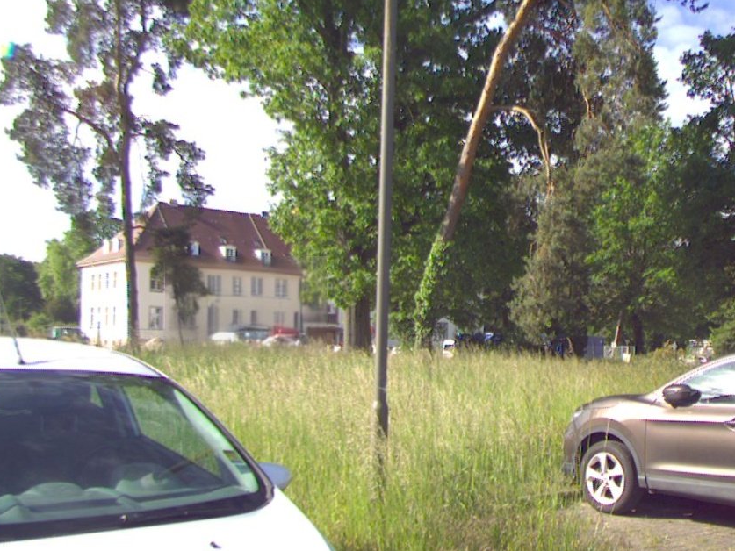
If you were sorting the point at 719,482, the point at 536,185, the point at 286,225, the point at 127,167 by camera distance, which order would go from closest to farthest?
1. the point at 719,482
2. the point at 536,185
3. the point at 286,225
4. the point at 127,167

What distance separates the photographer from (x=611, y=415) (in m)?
8.02

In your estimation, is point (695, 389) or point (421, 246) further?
point (421, 246)

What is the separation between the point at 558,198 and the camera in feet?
93.2

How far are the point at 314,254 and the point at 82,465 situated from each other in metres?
30.5

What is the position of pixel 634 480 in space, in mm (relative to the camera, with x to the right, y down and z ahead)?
(2455, 1799, 7650)

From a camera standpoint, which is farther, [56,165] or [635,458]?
[56,165]

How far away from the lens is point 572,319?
58604mm

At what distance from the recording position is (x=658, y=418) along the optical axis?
7.47 metres

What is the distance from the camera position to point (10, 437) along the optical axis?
4.79 metres

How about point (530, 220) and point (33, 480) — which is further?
point (530, 220)

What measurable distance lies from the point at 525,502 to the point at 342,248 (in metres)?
25.4

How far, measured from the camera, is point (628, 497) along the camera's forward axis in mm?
7708

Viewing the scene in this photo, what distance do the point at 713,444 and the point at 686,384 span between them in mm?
577

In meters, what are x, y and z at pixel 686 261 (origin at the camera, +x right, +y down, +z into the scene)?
(15.34, -0.75, 40.47)

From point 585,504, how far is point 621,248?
55.8 m

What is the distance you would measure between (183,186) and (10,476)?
144ft

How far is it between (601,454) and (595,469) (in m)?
0.15

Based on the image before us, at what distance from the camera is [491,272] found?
32989mm

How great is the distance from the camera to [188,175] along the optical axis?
154 ft

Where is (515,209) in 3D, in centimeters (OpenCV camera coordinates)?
(519, -220, 3014)

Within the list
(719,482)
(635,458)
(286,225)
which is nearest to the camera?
(719,482)

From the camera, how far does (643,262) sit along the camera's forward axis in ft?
201
